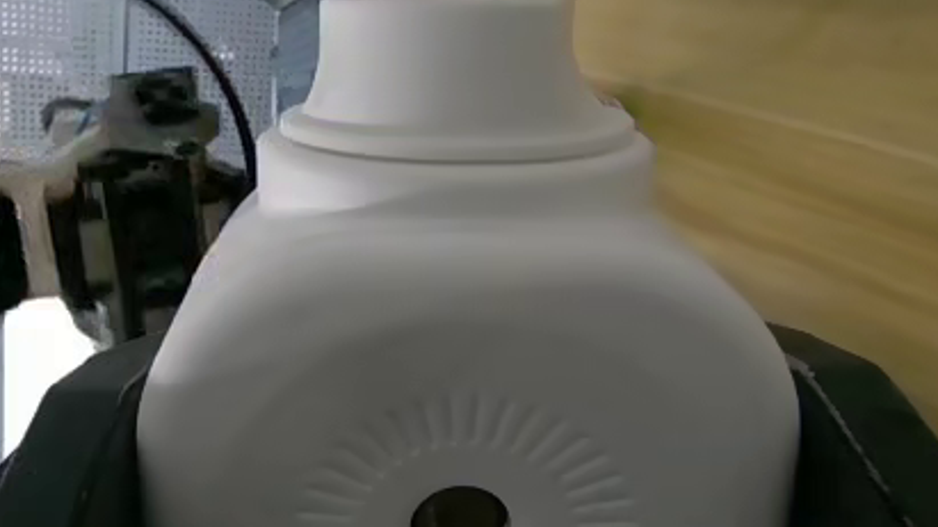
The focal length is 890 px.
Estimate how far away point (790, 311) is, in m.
0.399
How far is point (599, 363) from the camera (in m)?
0.069
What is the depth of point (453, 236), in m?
0.069
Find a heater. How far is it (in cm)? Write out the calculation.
Position in the image: (457, 505)
Endpoints: (188, 297), (736, 297)
Size in pixels = 736 - 188 = 548 px
True size ≈ 4.4 cm
Depth = focal length * true size / size in pixels = 890 * 4.4 / 548 = 7.1 cm
